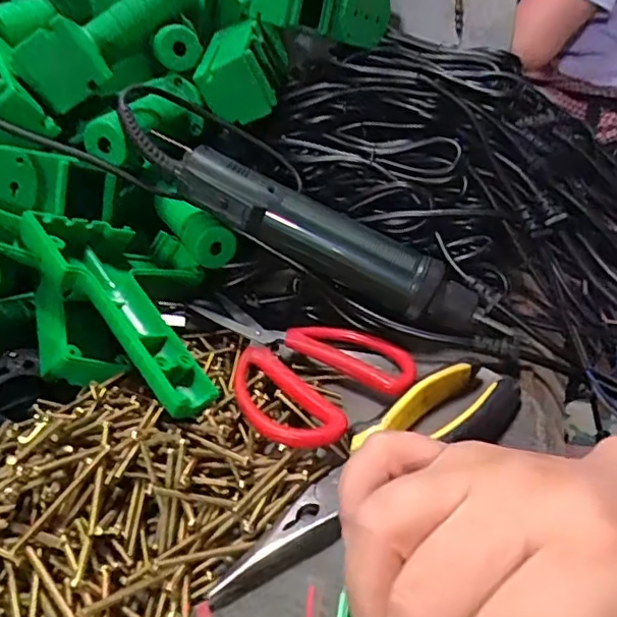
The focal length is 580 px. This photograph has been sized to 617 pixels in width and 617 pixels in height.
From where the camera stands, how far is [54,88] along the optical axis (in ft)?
1.344

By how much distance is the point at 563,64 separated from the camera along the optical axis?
1184 mm

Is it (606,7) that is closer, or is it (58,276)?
(58,276)

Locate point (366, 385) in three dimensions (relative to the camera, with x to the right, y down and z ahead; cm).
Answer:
(3.5, 4.7, 35.0)

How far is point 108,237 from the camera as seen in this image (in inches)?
15.04

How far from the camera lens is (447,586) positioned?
148 millimetres

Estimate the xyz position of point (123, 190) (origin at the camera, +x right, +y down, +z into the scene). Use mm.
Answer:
(-144, -91, 447)

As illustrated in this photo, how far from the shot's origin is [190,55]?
45.0 cm

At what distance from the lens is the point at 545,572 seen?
14.0 centimetres

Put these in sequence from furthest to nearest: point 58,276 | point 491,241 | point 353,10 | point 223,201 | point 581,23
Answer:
1. point 581,23
2. point 353,10
3. point 491,241
4. point 223,201
5. point 58,276

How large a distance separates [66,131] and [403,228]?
273 millimetres

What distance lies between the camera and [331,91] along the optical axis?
18.57 inches

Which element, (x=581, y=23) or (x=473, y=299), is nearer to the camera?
(x=473, y=299)

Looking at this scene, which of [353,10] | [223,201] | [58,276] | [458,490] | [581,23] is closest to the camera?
[458,490]

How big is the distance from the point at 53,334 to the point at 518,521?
0.275m

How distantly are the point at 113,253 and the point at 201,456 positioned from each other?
171 mm

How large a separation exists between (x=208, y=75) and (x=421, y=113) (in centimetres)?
16.8

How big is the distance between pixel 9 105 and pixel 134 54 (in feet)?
0.517

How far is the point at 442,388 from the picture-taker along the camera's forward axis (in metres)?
0.331

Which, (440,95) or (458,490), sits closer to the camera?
(458,490)

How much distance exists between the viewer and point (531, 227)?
15.42 inches

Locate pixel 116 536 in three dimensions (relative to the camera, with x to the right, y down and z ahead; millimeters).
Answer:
(-85, 100, 254)

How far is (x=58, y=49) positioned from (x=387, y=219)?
260mm
